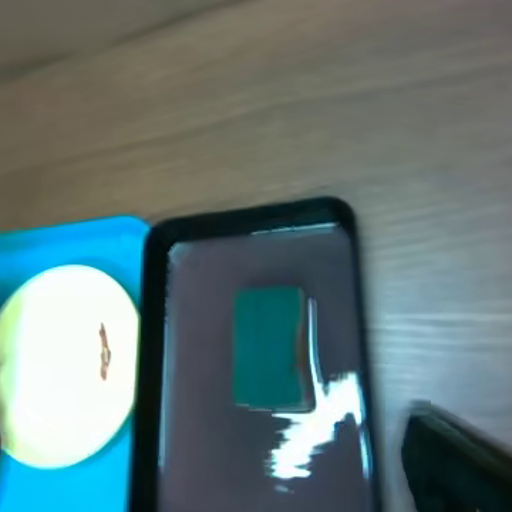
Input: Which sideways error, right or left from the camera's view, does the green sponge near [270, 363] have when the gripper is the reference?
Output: right
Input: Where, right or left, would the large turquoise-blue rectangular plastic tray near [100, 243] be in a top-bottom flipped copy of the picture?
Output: left
